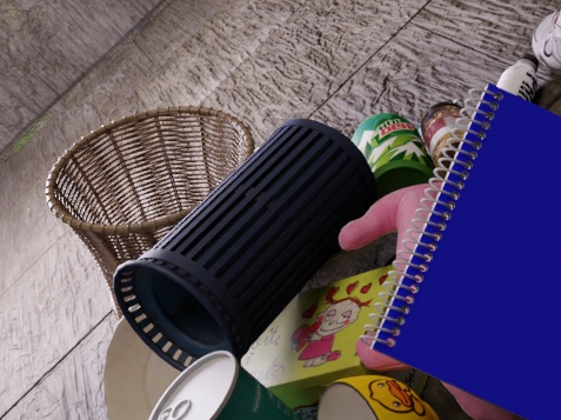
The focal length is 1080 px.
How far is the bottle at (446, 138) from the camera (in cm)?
115.3
